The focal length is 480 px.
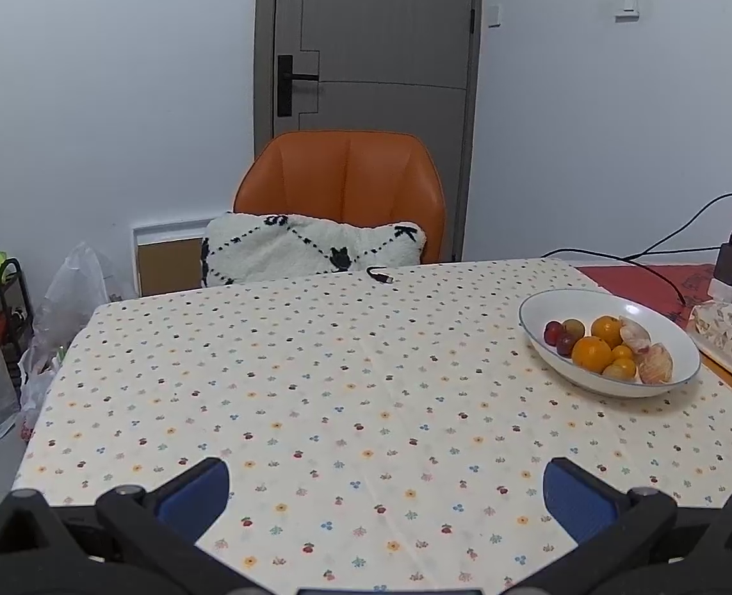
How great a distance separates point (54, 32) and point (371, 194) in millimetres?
1405

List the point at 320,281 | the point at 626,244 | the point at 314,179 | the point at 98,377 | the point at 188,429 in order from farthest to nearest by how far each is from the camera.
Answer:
the point at 626,244 → the point at 314,179 → the point at 320,281 → the point at 98,377 → the point at 188,429

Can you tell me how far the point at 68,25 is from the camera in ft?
4.208

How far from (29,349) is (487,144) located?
77.62 inches

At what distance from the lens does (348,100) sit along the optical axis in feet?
5.713

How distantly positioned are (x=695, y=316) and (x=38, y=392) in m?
1.797

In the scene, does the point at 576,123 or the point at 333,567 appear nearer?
the point at 333,567

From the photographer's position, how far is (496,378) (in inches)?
17.29

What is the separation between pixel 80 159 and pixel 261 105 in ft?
2.350

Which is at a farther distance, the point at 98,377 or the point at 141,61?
the point at 141,61

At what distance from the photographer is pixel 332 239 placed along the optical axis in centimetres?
101.1

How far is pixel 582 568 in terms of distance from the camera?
0.061 m

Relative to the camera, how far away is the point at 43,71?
1318 mm

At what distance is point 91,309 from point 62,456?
1351 millimetres

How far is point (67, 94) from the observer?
54.84 inches

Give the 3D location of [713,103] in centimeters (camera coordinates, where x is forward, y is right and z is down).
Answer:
(81.4, 78.5, -47.7)

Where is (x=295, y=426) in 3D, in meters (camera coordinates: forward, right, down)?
(0.373, -0.058, 0.103)

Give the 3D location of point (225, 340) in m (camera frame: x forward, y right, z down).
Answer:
(0.500, -0.152, 0.044)

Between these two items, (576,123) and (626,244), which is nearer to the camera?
(626,244)

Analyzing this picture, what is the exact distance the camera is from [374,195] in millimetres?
1089

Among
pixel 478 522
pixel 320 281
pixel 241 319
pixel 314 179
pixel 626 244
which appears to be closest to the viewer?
pixel 478 522

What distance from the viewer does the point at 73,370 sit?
0.431 meters

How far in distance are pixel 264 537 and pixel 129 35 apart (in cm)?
177.3
